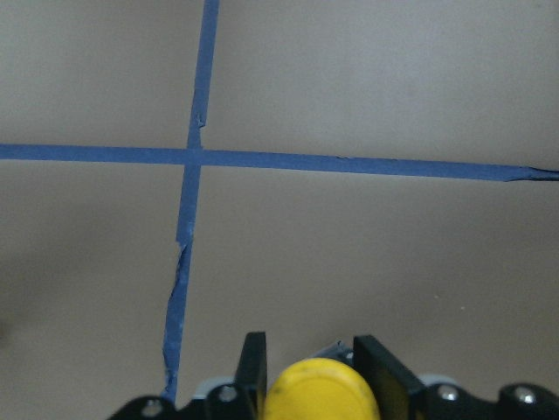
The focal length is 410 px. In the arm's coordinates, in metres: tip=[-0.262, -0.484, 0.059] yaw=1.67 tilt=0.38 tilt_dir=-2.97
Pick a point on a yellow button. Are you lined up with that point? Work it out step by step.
Yellow button: at (315, 388)
Spot straight below the gripper: (311, 356)
Gap right in the picture ≈ 0.000 m
Gap up in the picture ≈ -0.007 m
Picture right, in the arm's axes = (cos(yaw), sin(yaw)) = (cos(1.67), sin(1.67)) = (-0.099, 0.995)
Picture up, in the arm's axes = (-sin(yaw), cos(yaw)) = (-0.995, -0.099)
Move = gap right × picture right + gap up × picture up = 0.000 × (-0.099, 0.995) + (-0.007) × (-0.995, -0.099) = (0.007, 0.001) m
Goal = tip + move = (-0.262, -0.484) + (0.007, 0.001) = (-0.255, -0.483) m
Distance to move = √(0.007² + 0.001²) = 0.007 m
Lined up (within 0.02 m)? 0.007 < 0.02, so yes
